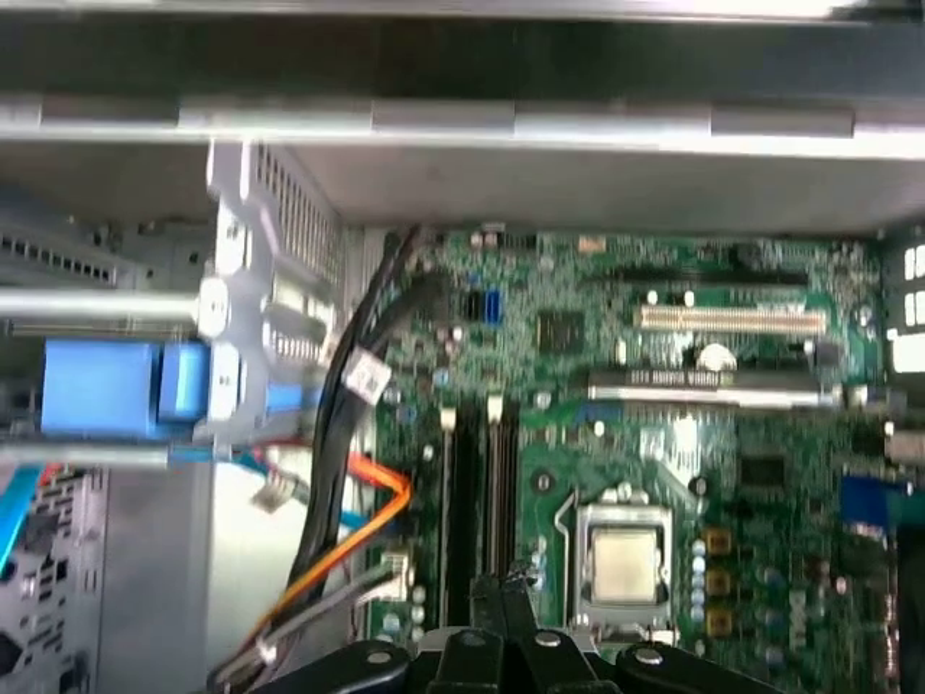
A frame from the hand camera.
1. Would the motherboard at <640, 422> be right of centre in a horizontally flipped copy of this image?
no
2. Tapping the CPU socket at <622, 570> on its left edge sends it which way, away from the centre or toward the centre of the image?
away from the centre
